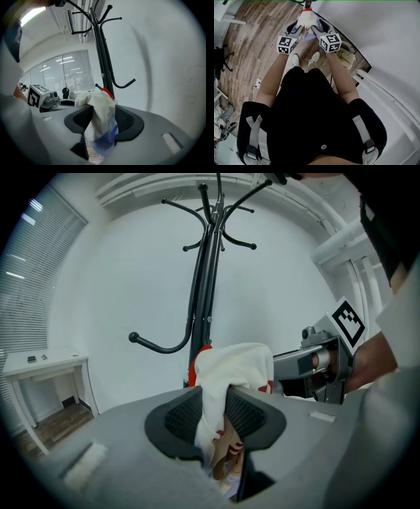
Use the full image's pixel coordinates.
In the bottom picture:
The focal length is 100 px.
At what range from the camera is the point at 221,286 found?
56.8cm

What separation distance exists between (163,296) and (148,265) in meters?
0.308

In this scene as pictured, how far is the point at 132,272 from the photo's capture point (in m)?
0.541

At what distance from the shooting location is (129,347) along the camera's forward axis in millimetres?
554

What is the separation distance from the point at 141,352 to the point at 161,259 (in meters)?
0.660

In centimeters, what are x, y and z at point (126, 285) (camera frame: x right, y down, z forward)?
(-60.9, -38.7, 54.3)

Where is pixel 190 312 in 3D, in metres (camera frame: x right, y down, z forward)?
(-0.038, -0.052, 0.193)

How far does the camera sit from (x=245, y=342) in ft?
1.904

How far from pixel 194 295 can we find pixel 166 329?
0.437 metres

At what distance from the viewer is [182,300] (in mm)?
563

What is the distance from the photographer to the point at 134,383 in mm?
552

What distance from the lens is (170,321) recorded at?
56.4 cm

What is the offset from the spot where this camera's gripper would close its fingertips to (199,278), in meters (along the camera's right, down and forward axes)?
(-0.028, -0.179, 0.077)

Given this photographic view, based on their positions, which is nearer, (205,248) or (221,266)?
(205,248)

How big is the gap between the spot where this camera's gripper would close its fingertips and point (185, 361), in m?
0.489

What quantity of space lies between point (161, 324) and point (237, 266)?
2.058 feet

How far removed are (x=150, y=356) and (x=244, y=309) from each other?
0.655 meters

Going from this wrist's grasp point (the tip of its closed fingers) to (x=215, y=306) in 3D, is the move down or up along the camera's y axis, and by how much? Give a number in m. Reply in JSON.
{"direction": "up", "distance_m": 0.244}

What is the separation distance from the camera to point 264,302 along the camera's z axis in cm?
57.7

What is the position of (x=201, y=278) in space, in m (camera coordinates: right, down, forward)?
(-0.016, -0.123, 0.185)

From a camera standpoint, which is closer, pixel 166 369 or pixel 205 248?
pixel 205 248

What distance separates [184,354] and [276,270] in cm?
89.6

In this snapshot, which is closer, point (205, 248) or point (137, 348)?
point (205, 248)

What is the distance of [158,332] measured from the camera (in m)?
0.561

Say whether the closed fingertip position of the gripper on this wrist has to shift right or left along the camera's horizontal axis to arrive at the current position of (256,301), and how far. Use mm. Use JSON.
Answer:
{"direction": "right", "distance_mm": 296}
